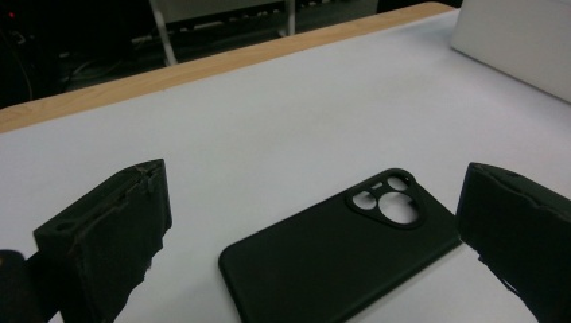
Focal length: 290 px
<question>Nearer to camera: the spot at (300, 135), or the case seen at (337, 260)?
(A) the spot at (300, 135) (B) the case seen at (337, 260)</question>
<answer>B</answer>
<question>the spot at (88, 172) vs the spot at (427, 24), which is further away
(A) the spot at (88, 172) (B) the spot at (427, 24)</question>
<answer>B</answer>
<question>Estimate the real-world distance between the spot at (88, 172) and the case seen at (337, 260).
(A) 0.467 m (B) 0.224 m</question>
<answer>B</answer>
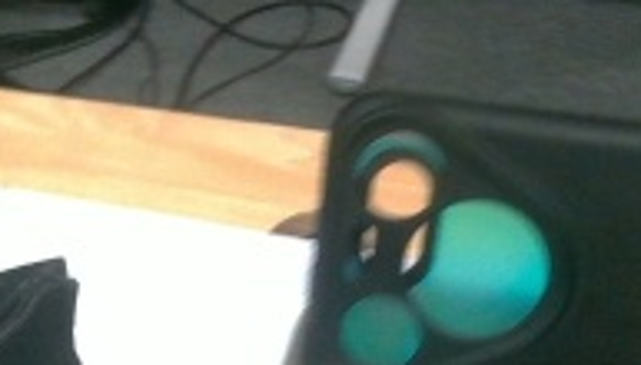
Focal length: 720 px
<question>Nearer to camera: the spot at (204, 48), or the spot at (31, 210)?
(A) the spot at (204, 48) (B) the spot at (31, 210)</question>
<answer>B</answer>
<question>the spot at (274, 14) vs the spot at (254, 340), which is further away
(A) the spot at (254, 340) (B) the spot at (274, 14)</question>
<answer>B</answer>
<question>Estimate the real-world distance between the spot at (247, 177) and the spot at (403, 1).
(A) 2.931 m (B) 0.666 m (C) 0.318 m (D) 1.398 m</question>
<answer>D</answer>
